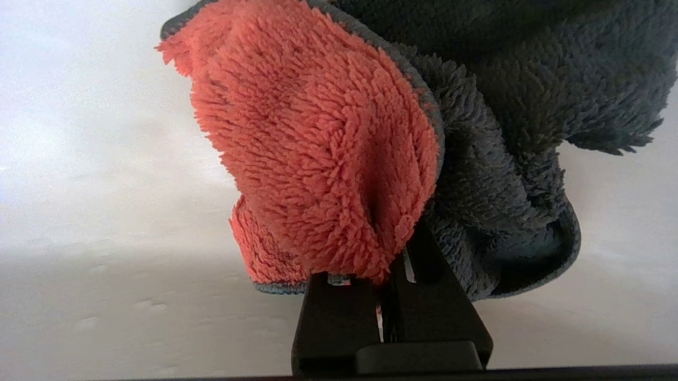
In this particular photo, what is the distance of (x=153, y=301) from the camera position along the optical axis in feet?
0.53

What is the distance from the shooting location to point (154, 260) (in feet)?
0.54

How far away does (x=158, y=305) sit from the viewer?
16.3 centimetres

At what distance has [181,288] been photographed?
0.539ft
